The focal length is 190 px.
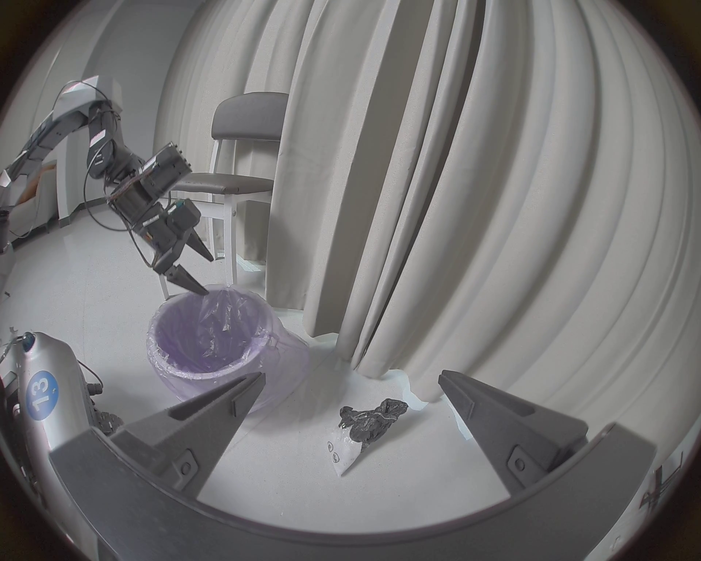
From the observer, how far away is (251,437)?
1.072 ft

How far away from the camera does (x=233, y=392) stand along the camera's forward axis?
6.3 cm

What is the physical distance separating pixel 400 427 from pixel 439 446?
13.1 cm

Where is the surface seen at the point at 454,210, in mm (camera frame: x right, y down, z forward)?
(183, -124, 294)

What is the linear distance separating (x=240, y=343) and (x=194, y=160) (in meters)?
1.091

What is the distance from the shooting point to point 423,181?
0.961 feet

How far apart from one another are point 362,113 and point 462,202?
0.874 ft

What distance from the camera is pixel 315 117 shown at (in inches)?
15.33

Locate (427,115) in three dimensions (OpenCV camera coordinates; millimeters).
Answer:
(137, -292, 252)

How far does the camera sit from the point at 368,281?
42.5 centimetres

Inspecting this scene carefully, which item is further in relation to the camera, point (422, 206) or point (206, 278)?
point (206, 278)

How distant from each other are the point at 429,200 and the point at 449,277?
0.591 feet

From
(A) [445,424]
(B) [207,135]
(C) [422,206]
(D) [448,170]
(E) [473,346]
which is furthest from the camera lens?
(B) [207,135]

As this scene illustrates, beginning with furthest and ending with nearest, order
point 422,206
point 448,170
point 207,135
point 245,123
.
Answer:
point 207,135 → point 245,123 → point 422,206 → point 448,170

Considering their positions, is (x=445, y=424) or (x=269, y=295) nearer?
(x=445, y=424)

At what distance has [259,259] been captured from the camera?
0.913 m

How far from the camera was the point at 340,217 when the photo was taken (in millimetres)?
418

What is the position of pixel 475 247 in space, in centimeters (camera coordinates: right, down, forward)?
(27.2, -7.5, 36.2)

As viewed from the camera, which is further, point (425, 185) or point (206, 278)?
point (206, 278)

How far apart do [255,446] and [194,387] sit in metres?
0.242

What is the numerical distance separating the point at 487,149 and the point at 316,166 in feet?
1.330

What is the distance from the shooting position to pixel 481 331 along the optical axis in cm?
36.1

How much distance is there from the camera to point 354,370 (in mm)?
570
